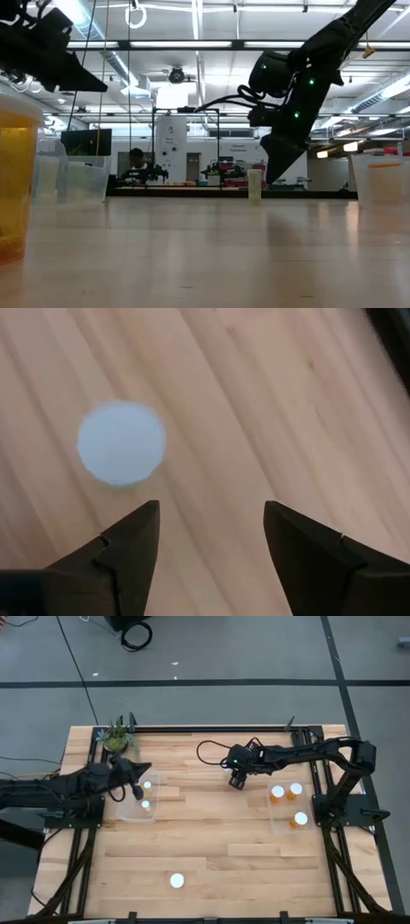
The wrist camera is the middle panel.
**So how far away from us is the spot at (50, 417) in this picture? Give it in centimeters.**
About 13.6 cm from the camera.

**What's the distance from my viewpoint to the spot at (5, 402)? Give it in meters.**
Estimated at 0.131 m.

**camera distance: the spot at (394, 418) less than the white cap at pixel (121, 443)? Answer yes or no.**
no

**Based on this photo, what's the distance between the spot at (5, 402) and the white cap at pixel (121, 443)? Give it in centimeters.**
8.9 cm

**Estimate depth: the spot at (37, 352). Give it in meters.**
Estimated at 0.138 m.

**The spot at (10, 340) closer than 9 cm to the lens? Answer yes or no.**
no

